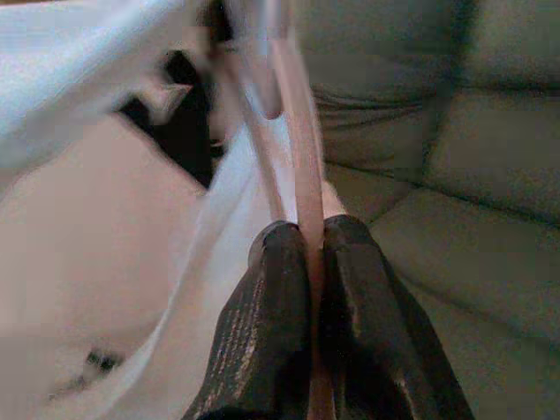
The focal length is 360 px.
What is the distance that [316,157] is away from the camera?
0.294 feet

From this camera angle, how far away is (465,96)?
2.598 feet

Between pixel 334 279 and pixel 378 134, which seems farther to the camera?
pixel 378 134

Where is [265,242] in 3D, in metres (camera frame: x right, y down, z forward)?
(-0.003, 0.007, 0.077)

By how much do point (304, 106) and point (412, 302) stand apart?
54 mm

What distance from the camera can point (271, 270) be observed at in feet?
0.224

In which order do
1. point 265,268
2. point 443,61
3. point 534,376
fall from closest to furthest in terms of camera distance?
point 265,268 < point 534,376 < point 443,61

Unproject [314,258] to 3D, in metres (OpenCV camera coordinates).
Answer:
(0.008, 0.011, 0.081)

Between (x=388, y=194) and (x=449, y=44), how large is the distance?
0.376m

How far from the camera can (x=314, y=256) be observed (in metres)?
0.082

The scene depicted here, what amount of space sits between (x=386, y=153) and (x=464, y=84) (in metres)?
0.234

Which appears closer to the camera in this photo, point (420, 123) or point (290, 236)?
point (290, 236)

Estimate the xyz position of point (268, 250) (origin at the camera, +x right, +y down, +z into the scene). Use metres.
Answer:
(-0.002, 0.008, 0.073)

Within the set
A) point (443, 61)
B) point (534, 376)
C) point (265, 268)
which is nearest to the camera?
point (265, 268)

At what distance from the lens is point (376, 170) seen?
860 millimetres

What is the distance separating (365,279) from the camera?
0.214 ft

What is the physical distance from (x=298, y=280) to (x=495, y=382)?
0.461 metres

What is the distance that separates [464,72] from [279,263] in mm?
905

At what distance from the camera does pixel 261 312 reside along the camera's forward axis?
0.061 meters

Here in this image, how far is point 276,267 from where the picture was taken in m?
0.069

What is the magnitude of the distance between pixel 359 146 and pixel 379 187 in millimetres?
133

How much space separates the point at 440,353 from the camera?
0.198 feet

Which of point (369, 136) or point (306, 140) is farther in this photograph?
point (369, 136)
